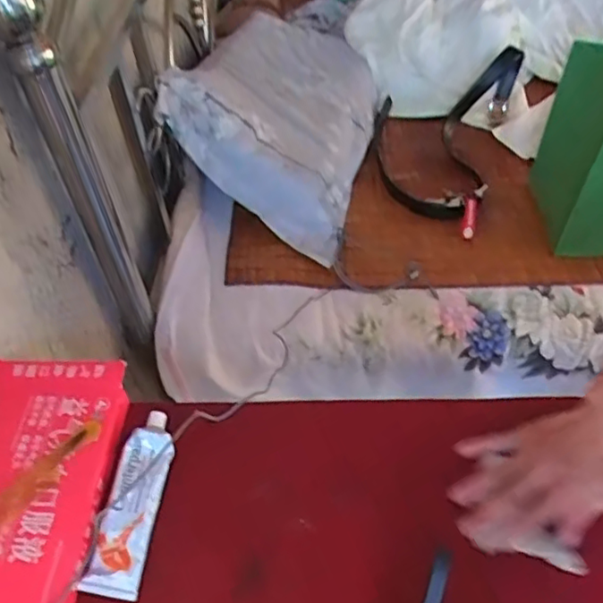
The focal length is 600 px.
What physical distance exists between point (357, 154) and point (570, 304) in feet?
1.693

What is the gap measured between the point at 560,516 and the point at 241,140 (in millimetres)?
798

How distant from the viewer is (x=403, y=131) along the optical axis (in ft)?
4.310

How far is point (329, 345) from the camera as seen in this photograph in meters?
0.999

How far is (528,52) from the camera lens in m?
1.358

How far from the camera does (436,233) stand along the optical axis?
1108mm

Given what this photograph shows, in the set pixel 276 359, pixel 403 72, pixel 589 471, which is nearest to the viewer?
pixel 589 471

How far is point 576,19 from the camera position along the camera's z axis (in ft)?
4.474

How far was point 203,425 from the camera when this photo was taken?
2.057ft

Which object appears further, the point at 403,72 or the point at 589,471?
the point at 403,72

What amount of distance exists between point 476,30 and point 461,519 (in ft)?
3.696

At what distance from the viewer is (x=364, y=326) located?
0.991m

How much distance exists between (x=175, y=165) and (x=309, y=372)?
484 mm

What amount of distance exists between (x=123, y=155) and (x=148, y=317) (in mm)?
272

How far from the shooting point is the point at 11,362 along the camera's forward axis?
2.182 ft

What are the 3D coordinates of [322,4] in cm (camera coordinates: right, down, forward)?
(5.6, -78.3, 162.4)

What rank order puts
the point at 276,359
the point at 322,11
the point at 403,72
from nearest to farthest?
the point at 276,359 → the point at 403,72 → the point at 322,11

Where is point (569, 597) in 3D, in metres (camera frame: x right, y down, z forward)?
(0.256, 0.283, 0.564)

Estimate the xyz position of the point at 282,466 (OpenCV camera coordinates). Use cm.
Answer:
(-2.0, 17.2, 62.1)

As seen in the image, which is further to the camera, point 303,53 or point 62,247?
point 303,53

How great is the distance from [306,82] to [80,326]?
747mm

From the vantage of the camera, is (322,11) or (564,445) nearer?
(564,445)

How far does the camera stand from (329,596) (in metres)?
0.560
